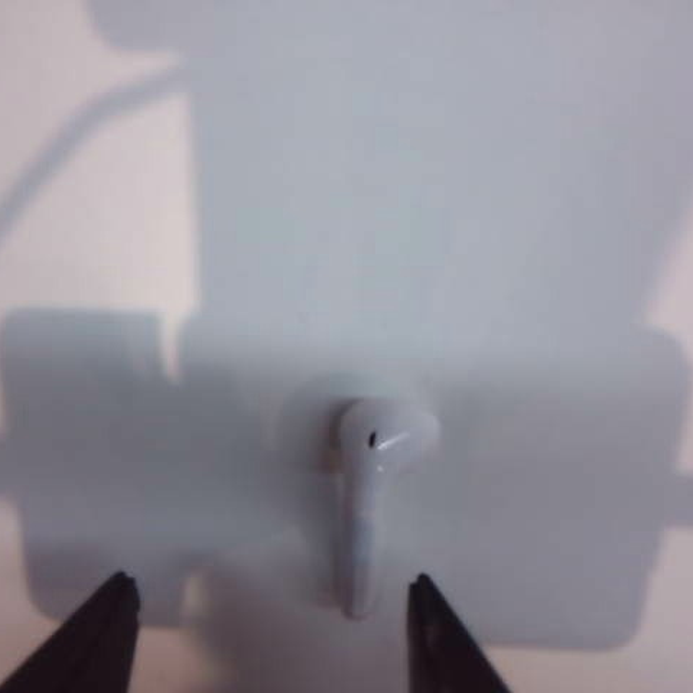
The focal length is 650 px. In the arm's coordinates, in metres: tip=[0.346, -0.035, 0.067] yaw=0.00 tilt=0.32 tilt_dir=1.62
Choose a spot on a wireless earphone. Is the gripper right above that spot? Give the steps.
Wireless earphone: pixel (365, 493)
Going straight down, the gripper lands at: (296, 500)
Error right in the image: about 0.013 m
Error up in the image: about 0.003 m
Image right, in the arm's axes = (cos(yaw), sin(yaw)) = (cos(0.00), sin(0.00)) = (1.000, 0.000)
Image up, in the arm's axes = (-sin(yaw), cos(yaw)) = (0.000, 1.000)
Move = error right * image right + error up * image up = 0.013 * (1.000, 0.000) + 0.003 * (0.000, 1.000) = (0.013, 0.003) m
Target = tip + move = (0.346, -0.035) + (0.013, 0.003) = (0.359, -0.032) m
Length of the move = sqrt(0.013^2 + 0.003^2) = 0.013 m
Lined up (within 0.02 m)? 0.013 < 0.02, so yes
